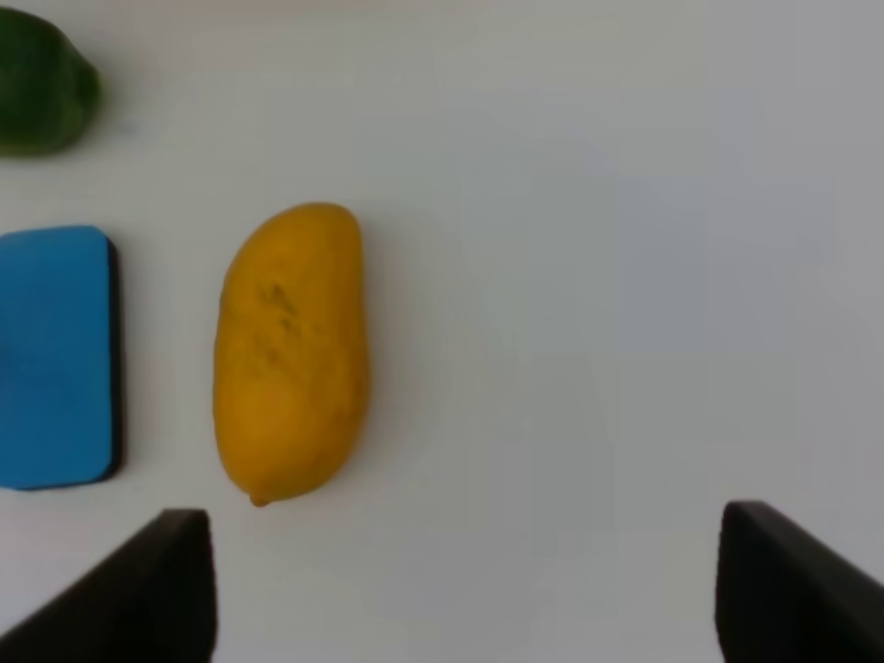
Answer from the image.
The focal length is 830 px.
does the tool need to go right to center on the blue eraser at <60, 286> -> no
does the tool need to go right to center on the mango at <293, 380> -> no
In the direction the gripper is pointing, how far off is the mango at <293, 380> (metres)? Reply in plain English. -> Along the tool axis, the mango at <293, 380> sits beyond the tool tip by 0.181 metres.
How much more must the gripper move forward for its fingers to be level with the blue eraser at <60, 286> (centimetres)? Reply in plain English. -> Looking down the gripper's axis, the fingertips are behind the blue eraser at <60, 286> by 23.8 centimetres.
